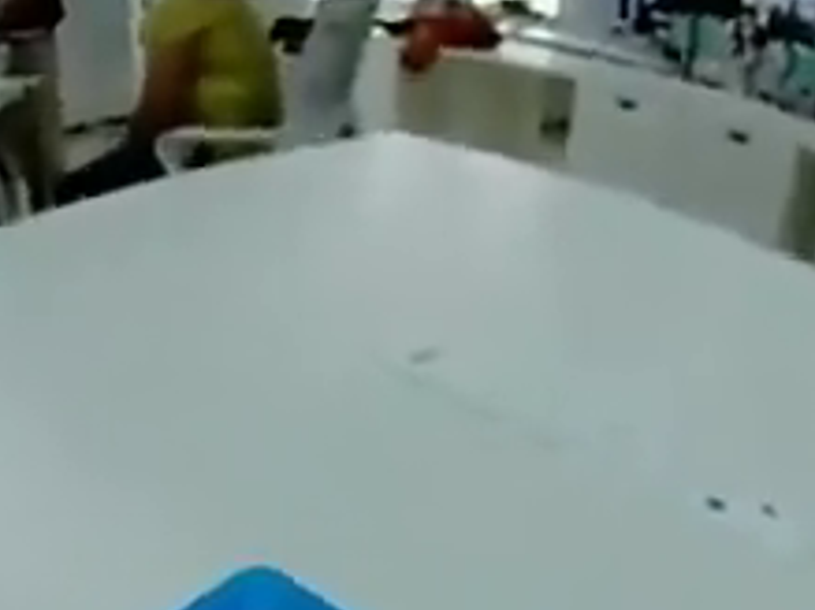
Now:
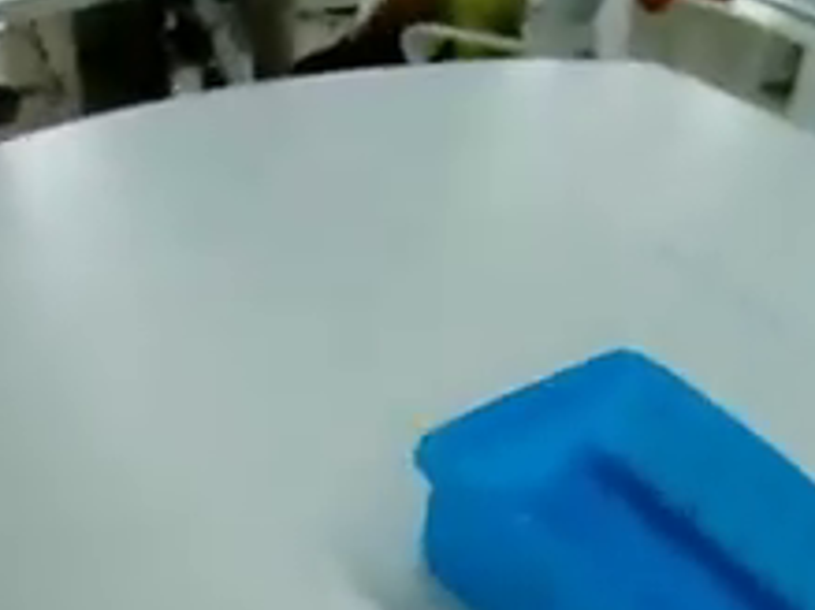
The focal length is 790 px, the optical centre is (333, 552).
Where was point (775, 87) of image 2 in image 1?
[553, 127]
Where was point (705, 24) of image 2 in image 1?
[473, 76]
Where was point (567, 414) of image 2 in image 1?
out of view
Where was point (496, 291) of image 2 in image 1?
[163, 476]
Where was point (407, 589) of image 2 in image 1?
out of view
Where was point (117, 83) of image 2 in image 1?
out of view
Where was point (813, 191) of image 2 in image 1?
[570, 247]
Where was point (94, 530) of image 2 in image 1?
out of view
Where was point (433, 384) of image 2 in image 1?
out of view
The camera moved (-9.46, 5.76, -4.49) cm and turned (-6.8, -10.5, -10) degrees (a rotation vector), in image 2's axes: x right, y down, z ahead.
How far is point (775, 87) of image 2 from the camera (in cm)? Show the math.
In image 1: (553, 127)
Lens distortion: too large to triangulate
Depth by eye ≈ 297.8 cm
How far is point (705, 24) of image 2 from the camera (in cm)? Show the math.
In image 1: (473, 76)
Lens distortion: too large to triangulate
Depth by eye ≈ 233.4 cm
